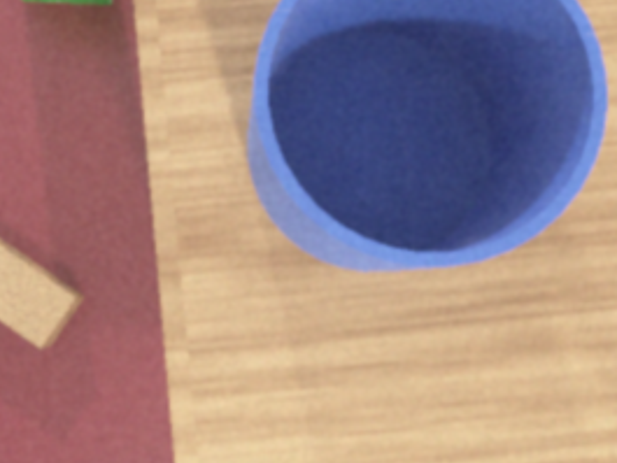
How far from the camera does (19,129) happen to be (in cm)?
92.5

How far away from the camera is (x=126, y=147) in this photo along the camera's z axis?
932mm

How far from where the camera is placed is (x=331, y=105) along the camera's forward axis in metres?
0.310

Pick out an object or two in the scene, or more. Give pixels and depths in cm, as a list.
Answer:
- box [17, 291]: 86.7 cm

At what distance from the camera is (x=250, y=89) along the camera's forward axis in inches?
12.30

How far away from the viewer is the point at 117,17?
938 millimetres
